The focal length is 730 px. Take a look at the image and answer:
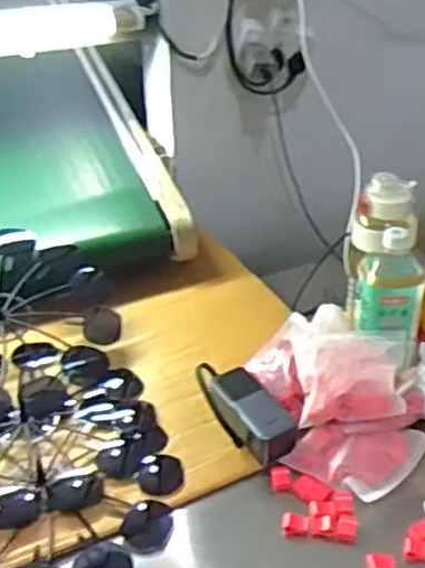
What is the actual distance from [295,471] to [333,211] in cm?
55.9

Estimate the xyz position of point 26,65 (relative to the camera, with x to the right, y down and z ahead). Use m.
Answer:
(-0.374, -0.438, 1.546)

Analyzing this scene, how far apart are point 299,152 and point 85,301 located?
44.0 centimetres

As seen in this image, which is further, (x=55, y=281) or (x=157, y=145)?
(x=157, y=145)

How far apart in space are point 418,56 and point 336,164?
45.7 cm

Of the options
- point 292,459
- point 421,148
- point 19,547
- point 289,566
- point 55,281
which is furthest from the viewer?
point 421,148

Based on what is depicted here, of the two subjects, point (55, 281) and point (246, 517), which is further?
point (55, 281)

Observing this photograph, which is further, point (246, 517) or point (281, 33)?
point (281, 33)

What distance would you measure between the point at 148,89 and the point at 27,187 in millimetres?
292

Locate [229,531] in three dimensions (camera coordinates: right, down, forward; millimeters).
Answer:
(22, 310, 897)

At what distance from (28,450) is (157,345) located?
0.838 feet

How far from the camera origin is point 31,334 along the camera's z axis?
3.440 feet

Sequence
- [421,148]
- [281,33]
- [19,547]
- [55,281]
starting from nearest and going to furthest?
[19,547] < [55,281] < [281,33] < [421,148]

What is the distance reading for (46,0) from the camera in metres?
1.718

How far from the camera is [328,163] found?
1.287 m

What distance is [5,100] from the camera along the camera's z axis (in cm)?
155.4

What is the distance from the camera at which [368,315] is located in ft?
3.167

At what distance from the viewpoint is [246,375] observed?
951mm

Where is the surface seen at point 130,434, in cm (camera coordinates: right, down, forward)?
(-11.5, 21.2, 102.7)

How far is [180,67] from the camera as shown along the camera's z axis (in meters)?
1.240

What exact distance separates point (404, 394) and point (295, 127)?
0.537 metres

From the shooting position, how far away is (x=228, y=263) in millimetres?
1201

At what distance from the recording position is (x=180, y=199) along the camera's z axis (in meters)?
1.228
